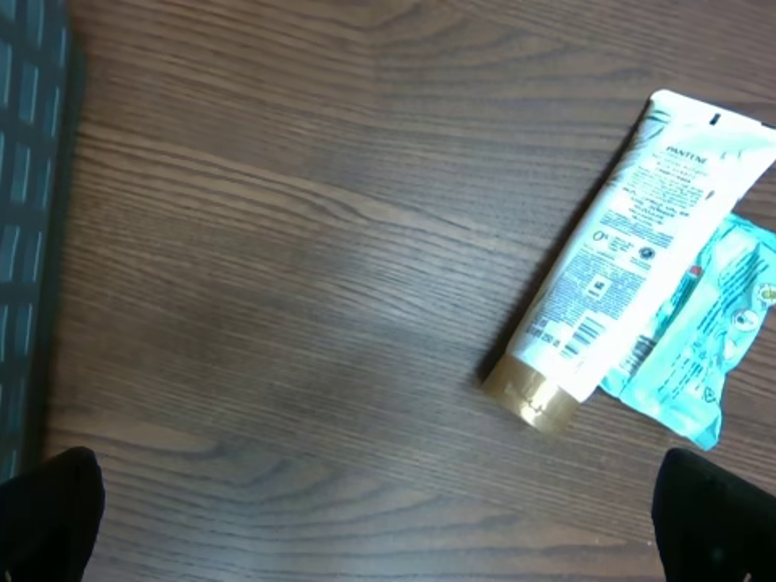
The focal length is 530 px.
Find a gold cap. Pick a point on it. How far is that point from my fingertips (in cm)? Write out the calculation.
Where the fingertips would meet: pixel (363, 478), depth ≈ 9.5 cm
Gold cap: pixel (519, 387), depth ≈ 27.7 cm
Ahead = object depth - fingertip depth = 27.7 - 9.5 = 18.2 cm
Right of the fingertips ≈ 8.0 cm
Down from the fingertips ≈ 1.6 cm
Straight-line distance = √(ahead² + right² + down²) = √(18.2² + 8.0² + 1.6²) = 19.9 cm
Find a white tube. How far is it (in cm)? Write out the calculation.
Pixel: (702, 151)
Edge pixels: (499, 398), (728, 111)
Apparent size = √((728 - 499)² + (398 - 111)²) = 367 px
Actual size ≈ 20.6 cm
Depth = focal length × actual size / apparent size = 530 × 20.6 / 367 = 29.7 cm
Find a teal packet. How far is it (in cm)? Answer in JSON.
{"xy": [752, 272], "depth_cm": 28.1}
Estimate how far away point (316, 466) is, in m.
0.310
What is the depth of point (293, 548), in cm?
31.0
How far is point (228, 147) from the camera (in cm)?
30.9
